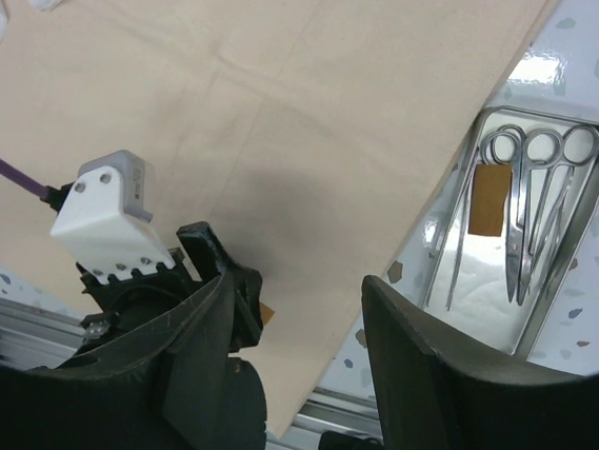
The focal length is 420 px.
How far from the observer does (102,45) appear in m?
0.356

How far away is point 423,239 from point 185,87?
23.4 cm

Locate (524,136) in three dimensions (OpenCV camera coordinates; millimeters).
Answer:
(162, -64, 296)

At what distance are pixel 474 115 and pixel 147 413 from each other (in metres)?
0.298

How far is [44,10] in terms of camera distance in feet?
1.178

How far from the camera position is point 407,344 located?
0.281 feet

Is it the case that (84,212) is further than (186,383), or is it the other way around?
(84,212)

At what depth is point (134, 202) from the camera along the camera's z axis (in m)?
0.236

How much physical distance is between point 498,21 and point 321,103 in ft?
0.439

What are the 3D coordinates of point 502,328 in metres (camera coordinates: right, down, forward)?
(0.169, 0.086, 0.339)

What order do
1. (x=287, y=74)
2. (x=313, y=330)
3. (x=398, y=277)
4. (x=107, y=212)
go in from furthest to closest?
(x=313, y=330), (x=398, y=277), (x=287, y=74), (x=107, y=212)

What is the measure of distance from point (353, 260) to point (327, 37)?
0.582 feet

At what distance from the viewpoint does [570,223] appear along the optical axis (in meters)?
0.305

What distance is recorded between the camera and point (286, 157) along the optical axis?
1.127 ft

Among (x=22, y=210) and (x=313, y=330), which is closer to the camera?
(x=313, y=330)

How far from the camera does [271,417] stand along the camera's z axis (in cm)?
41.7

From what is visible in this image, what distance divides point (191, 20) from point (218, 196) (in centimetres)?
14.4

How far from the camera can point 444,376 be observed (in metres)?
0.064

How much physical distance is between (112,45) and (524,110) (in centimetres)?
33.3

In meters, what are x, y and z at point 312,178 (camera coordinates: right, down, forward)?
(0.010, -0.038, 0.343)

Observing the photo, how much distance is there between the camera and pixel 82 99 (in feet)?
1.231

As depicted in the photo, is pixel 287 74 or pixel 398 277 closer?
pixel 287 74

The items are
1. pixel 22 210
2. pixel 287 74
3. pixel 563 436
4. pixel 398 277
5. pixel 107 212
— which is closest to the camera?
pixel 563 436
